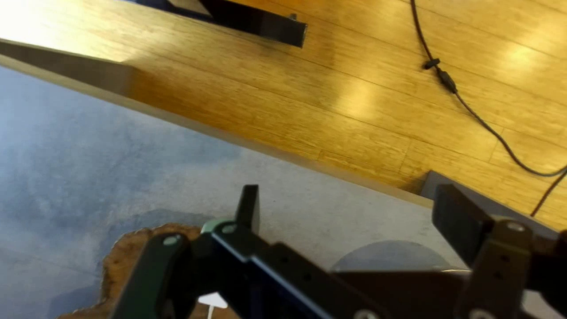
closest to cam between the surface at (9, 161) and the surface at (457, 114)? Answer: The surface at (9, 161)
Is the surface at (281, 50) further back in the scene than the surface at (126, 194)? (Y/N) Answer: Y
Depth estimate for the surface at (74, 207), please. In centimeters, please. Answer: Approximately 40.6 cm
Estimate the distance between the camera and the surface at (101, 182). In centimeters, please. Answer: Approximately 40.0 cm
